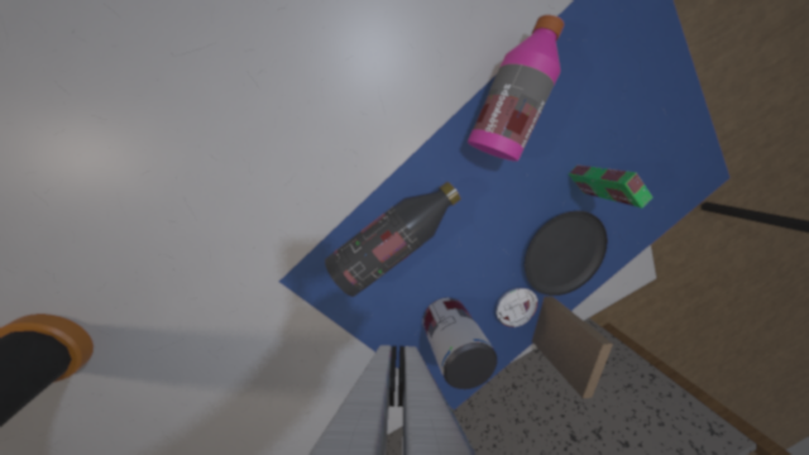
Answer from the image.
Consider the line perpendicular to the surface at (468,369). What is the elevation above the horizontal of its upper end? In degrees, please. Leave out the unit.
90
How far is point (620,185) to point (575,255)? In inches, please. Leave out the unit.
6.3
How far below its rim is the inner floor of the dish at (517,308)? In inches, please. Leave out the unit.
0.4
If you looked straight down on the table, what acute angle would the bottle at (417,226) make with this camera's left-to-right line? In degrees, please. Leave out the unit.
36
